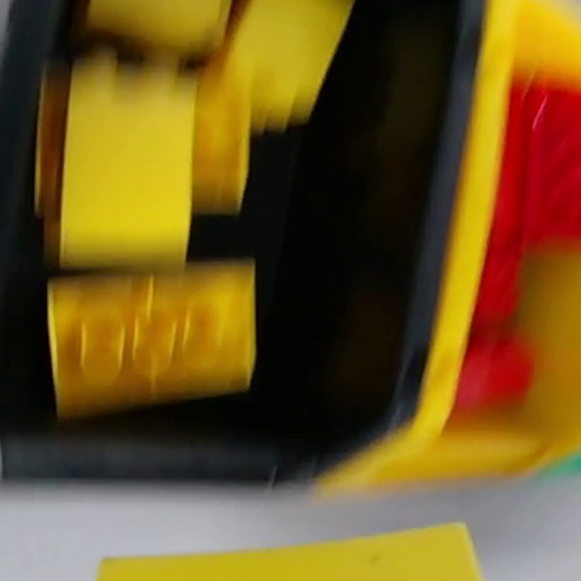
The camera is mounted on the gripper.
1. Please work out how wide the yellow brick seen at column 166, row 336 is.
It measures about 3.8 cm.
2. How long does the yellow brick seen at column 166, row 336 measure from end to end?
Probably 6.3 cm.
